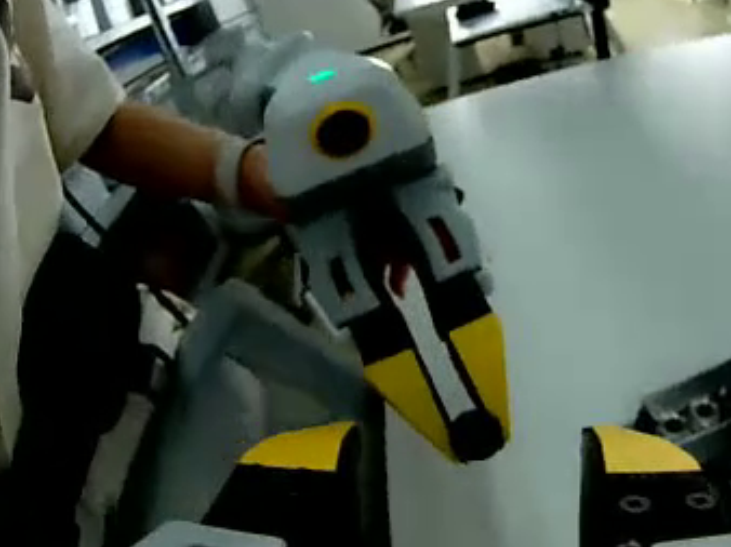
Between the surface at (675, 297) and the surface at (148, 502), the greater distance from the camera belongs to the surface at (675, 297).
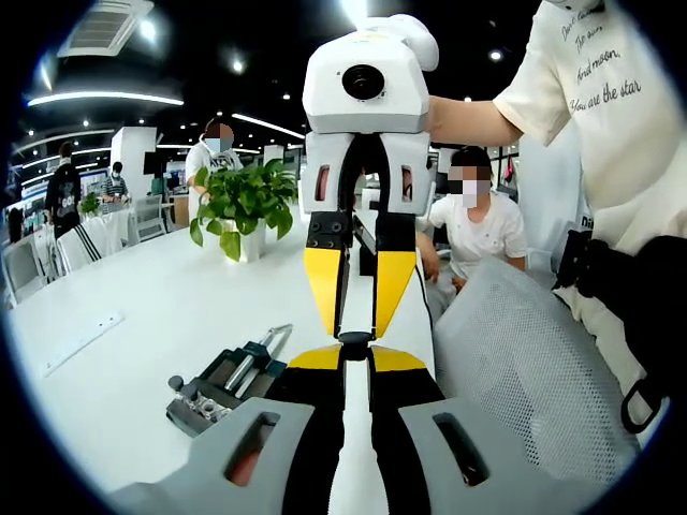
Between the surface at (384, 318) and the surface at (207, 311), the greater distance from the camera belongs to the surface at (207, 311).
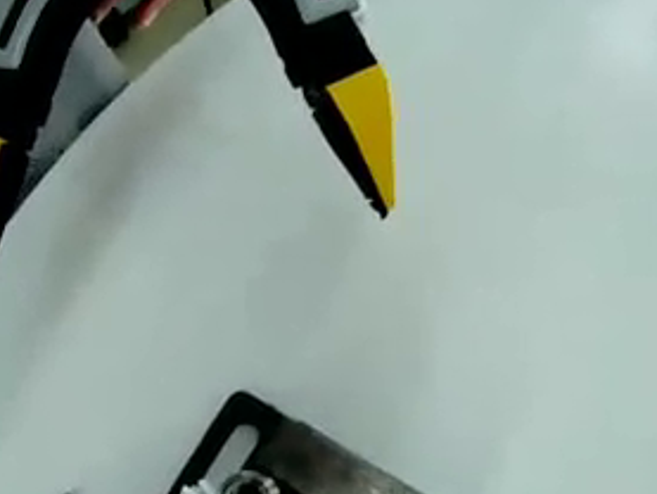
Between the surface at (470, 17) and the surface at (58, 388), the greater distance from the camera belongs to the surface at (470, 17).
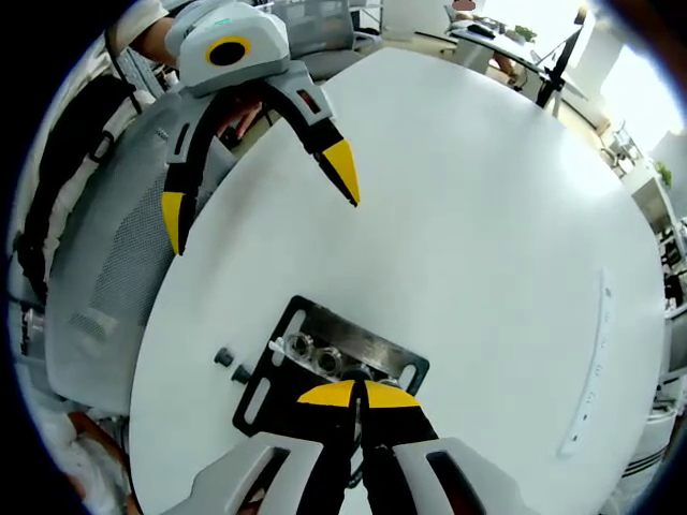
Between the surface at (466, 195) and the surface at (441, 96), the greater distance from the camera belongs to the surface at (441, 96).
